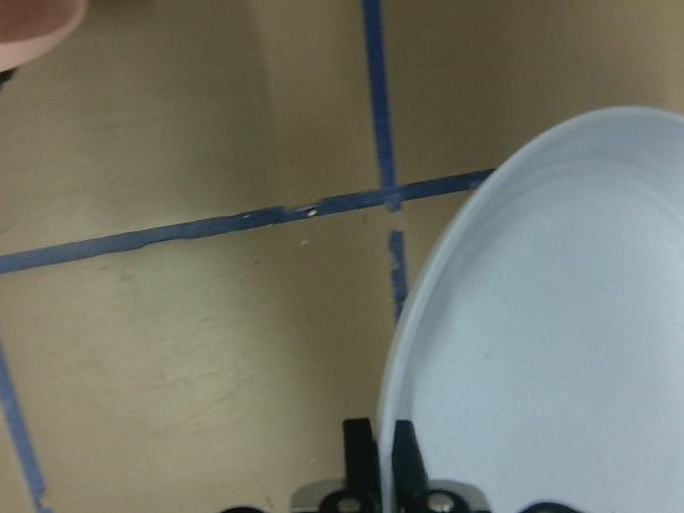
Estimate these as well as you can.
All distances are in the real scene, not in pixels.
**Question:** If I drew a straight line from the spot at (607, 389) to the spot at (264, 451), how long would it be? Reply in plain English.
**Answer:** roughly 231 mm

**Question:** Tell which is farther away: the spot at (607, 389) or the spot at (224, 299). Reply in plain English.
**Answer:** The spot at (224, 299) is further.

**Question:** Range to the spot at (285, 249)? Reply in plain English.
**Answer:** I'd estimate 343 mm.

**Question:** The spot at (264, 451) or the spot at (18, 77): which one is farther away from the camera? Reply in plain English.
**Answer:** The spot at (264, 451) is more distant.

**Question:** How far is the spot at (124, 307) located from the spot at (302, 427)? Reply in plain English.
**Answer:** Roughly 138 mm in a straight line.

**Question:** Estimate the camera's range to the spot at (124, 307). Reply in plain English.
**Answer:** That's 336 mm.

